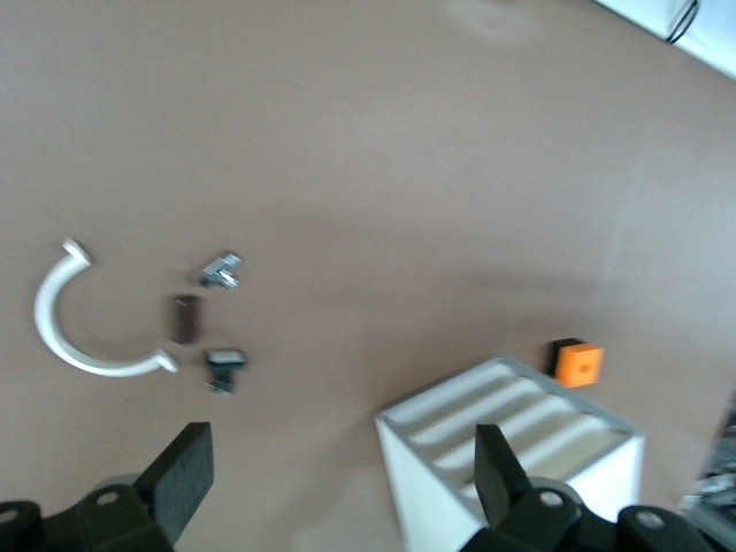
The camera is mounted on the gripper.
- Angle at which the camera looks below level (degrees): 61
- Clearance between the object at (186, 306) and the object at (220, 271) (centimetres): 1.6
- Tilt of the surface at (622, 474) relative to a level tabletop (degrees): 1
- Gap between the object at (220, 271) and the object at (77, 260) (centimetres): 9.2
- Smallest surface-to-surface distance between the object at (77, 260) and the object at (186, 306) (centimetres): 1.8
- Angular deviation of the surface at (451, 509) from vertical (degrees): 2
